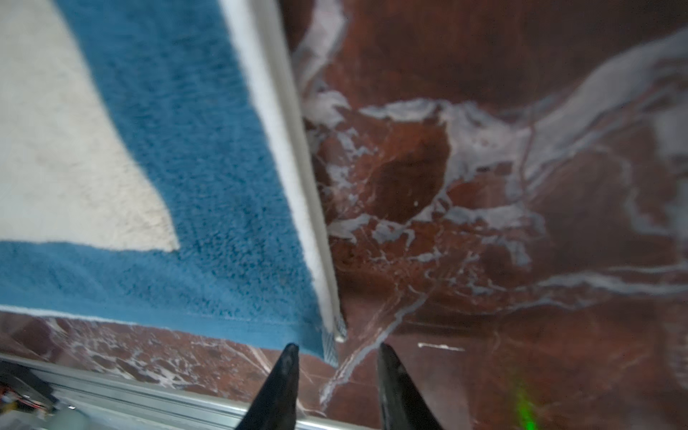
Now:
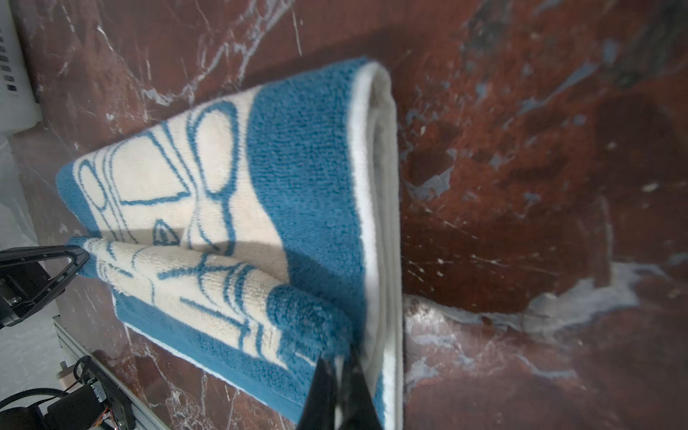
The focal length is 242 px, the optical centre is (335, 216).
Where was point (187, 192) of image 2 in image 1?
out of view
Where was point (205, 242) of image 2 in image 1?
out of view
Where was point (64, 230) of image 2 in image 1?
out of view
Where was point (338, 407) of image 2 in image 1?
on the gripper
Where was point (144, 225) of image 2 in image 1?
out of view
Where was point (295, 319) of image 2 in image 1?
moved
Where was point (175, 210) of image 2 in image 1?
out of view
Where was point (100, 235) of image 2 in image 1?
out of view
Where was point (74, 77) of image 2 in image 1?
out of view
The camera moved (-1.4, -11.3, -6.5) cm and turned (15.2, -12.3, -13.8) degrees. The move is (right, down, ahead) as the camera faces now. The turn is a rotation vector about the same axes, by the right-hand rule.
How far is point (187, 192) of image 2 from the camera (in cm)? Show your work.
Same point in image 1: out of view, so can't triangulate
Depth by eye ≈ 15.1 cm
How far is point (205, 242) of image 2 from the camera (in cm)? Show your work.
Same point in image 1: out of view, so can't triangulate
Depth by eye ≈ 15.3 cm
